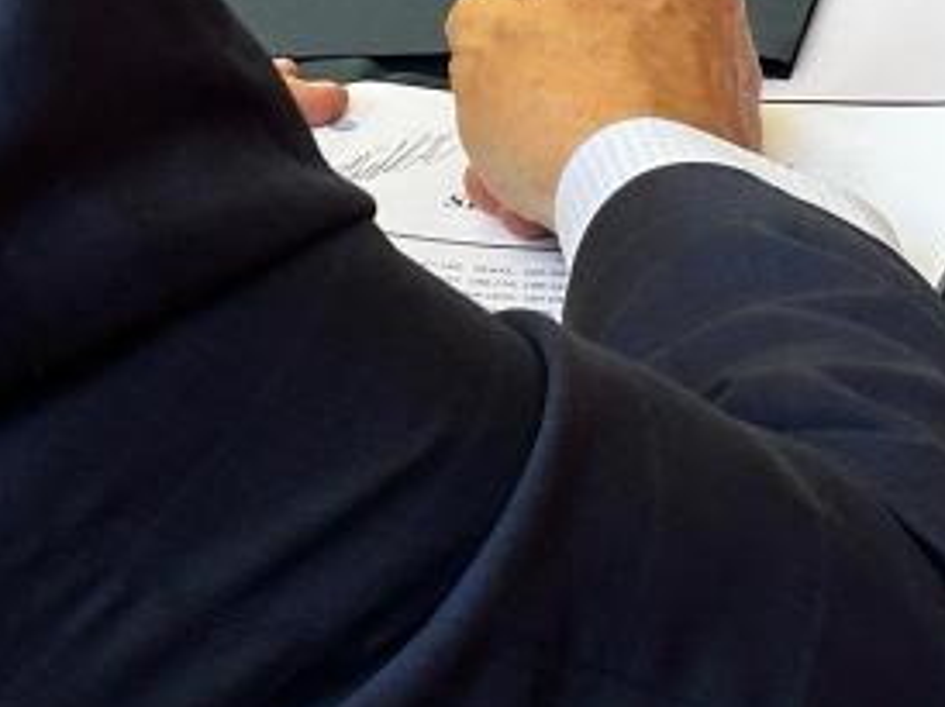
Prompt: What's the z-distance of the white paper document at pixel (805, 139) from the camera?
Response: That's 1387 millimetres.

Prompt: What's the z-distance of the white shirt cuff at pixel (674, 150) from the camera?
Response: That's 1285 millimetres.

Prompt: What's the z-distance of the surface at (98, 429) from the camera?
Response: That's 980 millimetres.

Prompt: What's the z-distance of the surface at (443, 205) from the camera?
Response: That's 1387 millimetres.

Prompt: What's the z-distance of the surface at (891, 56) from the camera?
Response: That's 1448 millimetres.

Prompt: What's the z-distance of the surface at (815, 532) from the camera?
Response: That's 1089 millimetres.

